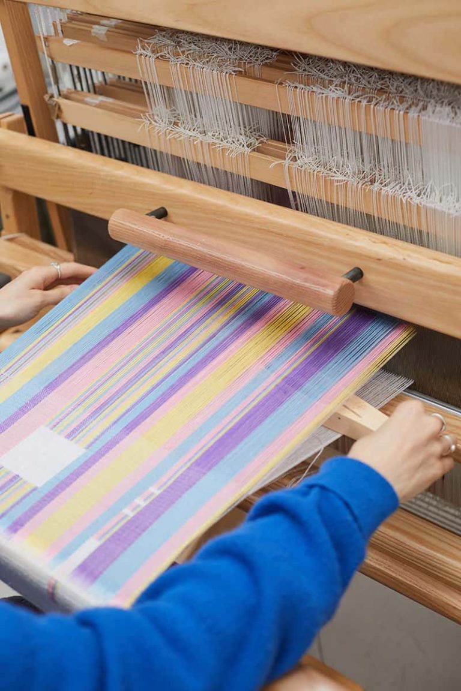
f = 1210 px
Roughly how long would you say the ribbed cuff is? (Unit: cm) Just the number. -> 9
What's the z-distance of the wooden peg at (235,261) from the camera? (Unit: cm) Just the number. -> 153
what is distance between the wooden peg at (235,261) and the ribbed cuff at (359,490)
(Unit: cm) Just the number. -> 40
